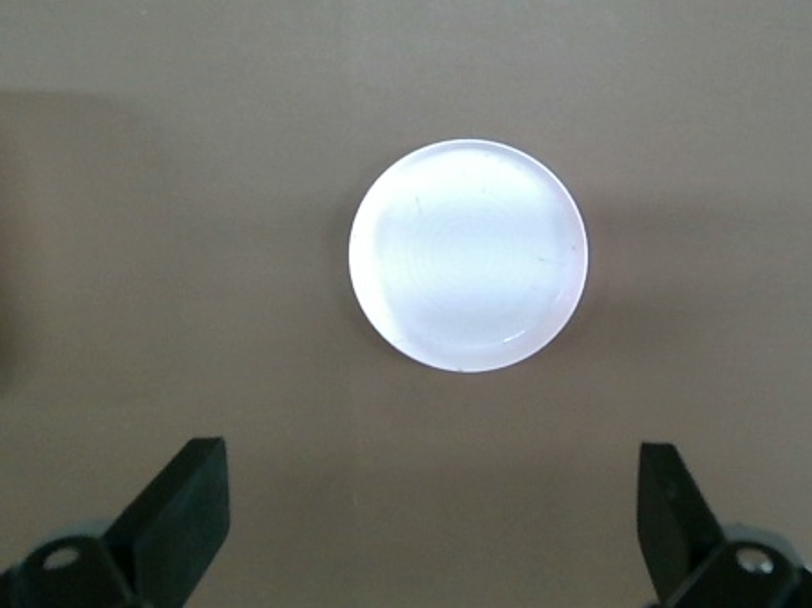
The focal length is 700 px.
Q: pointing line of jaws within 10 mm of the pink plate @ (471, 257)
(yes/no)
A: no
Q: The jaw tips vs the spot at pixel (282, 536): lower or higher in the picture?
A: higher
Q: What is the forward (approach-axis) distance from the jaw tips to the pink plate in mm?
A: about 397 mm
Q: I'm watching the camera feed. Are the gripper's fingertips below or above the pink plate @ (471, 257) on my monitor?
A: below
